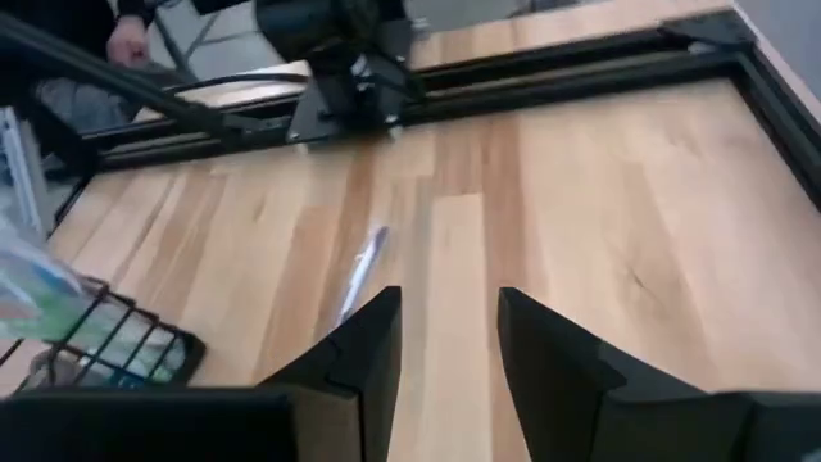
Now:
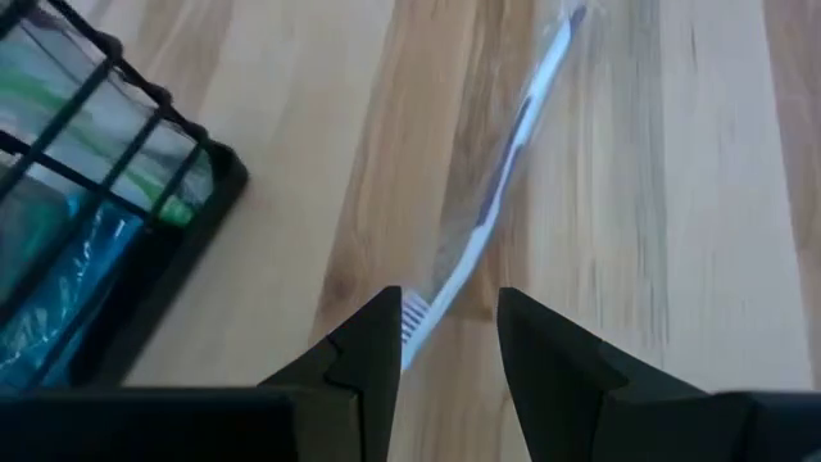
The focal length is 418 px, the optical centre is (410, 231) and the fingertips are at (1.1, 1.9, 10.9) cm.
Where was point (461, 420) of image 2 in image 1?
out of view
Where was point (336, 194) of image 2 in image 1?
[254, 352]
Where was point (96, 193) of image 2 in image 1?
[120, 372]
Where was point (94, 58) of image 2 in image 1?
[124, 309]
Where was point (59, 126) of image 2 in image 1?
[106, 343]
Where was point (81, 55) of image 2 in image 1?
[118, 310]
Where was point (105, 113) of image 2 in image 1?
[128, 332]
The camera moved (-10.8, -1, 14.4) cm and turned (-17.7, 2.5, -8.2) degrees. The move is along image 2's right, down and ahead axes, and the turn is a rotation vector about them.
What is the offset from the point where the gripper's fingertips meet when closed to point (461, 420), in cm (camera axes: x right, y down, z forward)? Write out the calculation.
In image 1: out of view, so can't triangulate
Estimated depth: about 14.7 cm
Right of the camera = (x - centre x) * depth / focal length = (461 - 410) * 14.7 / 418 = 1.8 cm
Down from the camera = (y - centre y) * depth / focal length = (420 - 231) * 14.7 / 418 = 6.6 cm
Offset = (right, down, depth) - fingertips = (1.8, 6.6, 14.7) - (1.1, 1.9, 10.9) = (0.7, 4.7, 3.8) cm
Between the fingers? no
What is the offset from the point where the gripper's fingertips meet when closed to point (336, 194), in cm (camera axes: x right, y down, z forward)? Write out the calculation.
In image 1: (254, 352)
Lens distortion: small
Corrected for the turn = (254, 352) rotated by (17.7, -2.5, 8.2) degrees = (232, 197)
Parallax in x = 232 - 336 = -104 px
Pixels from centre = 232 - 410 = -178 px
Depth = (focal length * move right - pixels from centre * move ahead) / parallax = (418 * (-10.8) - (-178) * 14.4) / (-104) = (-4514.4 - (-2563.2)) / (-104) = -1951.2 / (-104) = 18.8 cm
Right of the camera = (x - centre x) * depth / focal length = (336 - 410) * 18.8 / 418 = -3.3 cm
Down from the camera = (y - centre y) * depth / focal length = (194 - 231) * 18.8 / 418 = -1.7 cm
Offset = (right, down, depth) - fingertips = (-3.3, -1.7, 18.8) - (1.1, 1.9, 10.9) = (-4.4, -3.6, 7.9) cm
Between the fingers? no
